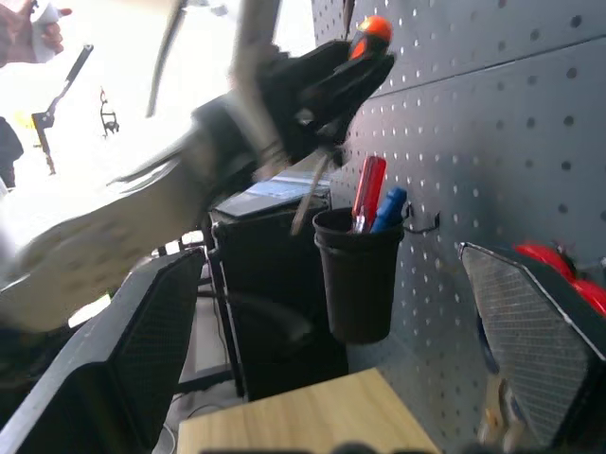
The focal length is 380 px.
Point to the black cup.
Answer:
(360, 274)

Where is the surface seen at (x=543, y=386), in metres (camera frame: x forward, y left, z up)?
(0.071, -0.047, -0.031)

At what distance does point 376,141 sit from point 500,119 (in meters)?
0.195

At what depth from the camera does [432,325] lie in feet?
1.229

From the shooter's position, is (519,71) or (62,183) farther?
(519,71)

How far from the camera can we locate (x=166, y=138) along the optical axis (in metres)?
0.181

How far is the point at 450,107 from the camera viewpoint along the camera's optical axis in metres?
0.292

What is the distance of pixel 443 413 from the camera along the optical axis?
15.09 inches

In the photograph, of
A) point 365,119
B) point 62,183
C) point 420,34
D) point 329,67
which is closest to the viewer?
point 62,183

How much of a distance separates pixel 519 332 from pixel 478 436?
0.317m

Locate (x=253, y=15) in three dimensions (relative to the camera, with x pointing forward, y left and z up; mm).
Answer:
(164, 20, 94)

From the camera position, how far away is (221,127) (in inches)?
7.52

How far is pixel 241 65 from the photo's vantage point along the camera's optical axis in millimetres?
173

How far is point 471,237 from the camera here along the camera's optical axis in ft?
0.956

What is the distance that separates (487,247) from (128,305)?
0.279 ft

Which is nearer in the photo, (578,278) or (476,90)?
(578,278)

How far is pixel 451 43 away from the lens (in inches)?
10.98
